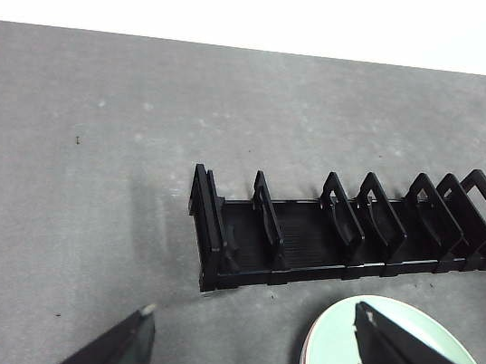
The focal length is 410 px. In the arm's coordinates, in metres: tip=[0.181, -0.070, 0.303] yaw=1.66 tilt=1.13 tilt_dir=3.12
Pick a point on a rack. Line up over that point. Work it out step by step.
Rack: at (267, 217)
Where the gripper would land: below the picture
Gap right in the picture ≈ 0.060 m
Gap up in the picture ≈ 0.250 m
Picture right, in the arm's axes = (cos(yaw), sin(yaw)) = (cos(1.66), sin(1.66)) = (-0.089, 0.996)
Picture up, in the arm's axes = (-sin(yaw), cos(yaw)) = (-0.996, -0.089)
Move = gap right × picture right + gap up × picture up = 0.060 × (-0.089, 0.996) + 0.250 × (-0.996, -0.089) = (-0.254, 0.038) m
Target = tip + move = (0.181, -0.070) + (-0.254, 0.038) = (-0.073, -0.032) m
Length of the move = √((-0.254)² + 0.038²) = 0.257 m
Already lined up (within 0.02 m)? 0.257 ≥ 0.02, so no
